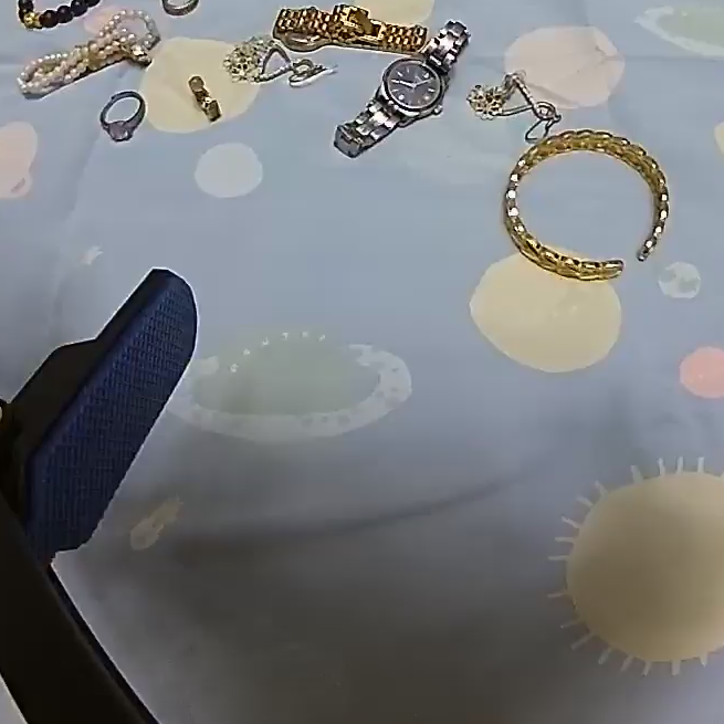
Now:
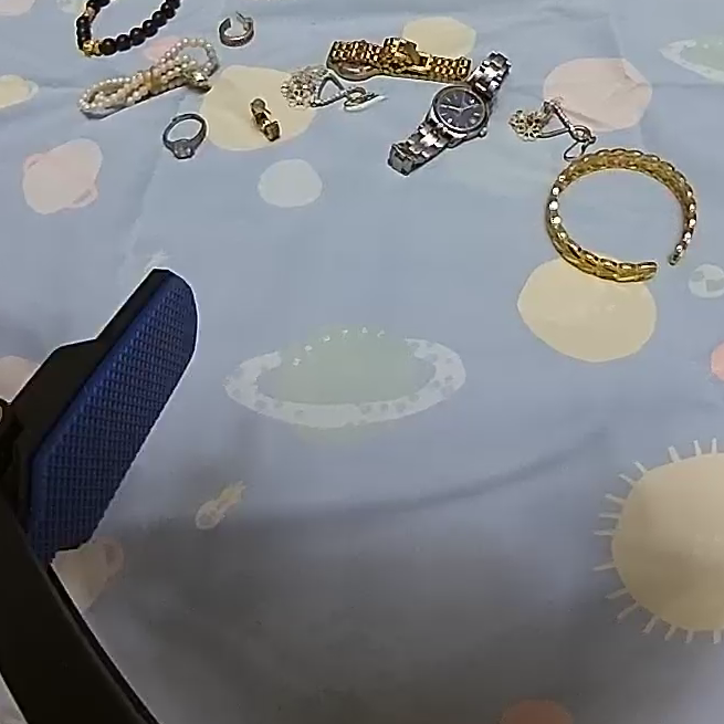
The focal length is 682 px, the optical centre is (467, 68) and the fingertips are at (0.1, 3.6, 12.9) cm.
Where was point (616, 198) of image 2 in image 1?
[581, 186]
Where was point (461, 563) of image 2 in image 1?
[406, 587]
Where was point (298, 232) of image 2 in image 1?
[238, 223]
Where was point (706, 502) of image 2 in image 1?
[670, 525]
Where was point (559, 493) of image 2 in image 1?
[512, 514]
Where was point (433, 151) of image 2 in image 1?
[383, 132]
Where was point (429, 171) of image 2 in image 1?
[377, 155]
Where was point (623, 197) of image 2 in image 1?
[589, 184]
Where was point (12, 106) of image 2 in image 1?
out of view
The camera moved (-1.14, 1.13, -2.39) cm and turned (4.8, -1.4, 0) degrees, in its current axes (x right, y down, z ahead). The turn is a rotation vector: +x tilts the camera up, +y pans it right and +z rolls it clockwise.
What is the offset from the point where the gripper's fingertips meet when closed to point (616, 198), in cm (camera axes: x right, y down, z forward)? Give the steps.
In image 1: (581, 186)
Lens distortion: small
With the camera's turn undone = (581, 186) rotated by (-4.8, 1.4, 0) degrees = (600, 247)
Shift in y = 247 − 198 = 49 px
Pixels from centre = 247 − 68 = 179 px
Depth = (focal length × move down − pixels from centre × move ahead) ÷ shift = (682 × 1.13 − 179 × (-2.39)) ÷ 49 = (770.66 − (-427.81)) ÷ 49 = 1198.47 ÷ 49 = 24.5 cm
Right of the camera ≈ 5.5 cm
Down from the camera ≈ 4.8 cm
Offset = (right, down, depth) − fingertips = (5.5, 4.8, 24.5) − (0.1, 3.6, 12.9) = (5.4, 1.2, 11.6) cm
Is that point where the fingertips would close? no
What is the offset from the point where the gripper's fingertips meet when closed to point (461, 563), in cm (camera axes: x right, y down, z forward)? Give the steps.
In image 1: (406, 587)
Lens distortion: too large to triangulate
Depth by eye ≈ 15.4 cm
Right of the camera ≈ -0.2 cm
Down from the camera ≈ 13.9 cm
Offset = (right, down, depth) − fingertips = (-0.2, 13.9, 15.4) − (0.1, 3.6, 12.9) = (-0.3, 10.3, 2.5) cm
Is that point where the fingertips would close? no
